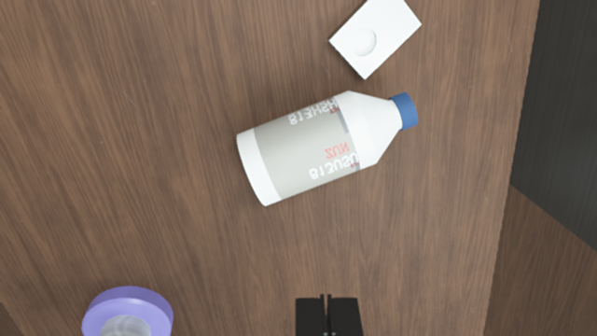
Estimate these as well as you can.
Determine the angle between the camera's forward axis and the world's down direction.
around 28 degrees
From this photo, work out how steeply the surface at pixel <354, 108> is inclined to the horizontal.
around 55 degrees
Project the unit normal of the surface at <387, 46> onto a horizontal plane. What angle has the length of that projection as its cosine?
around 90 degrees
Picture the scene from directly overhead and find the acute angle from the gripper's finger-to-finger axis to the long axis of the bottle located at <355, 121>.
around 20 degrees
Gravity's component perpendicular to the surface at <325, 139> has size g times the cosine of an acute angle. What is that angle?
around 28 degrees
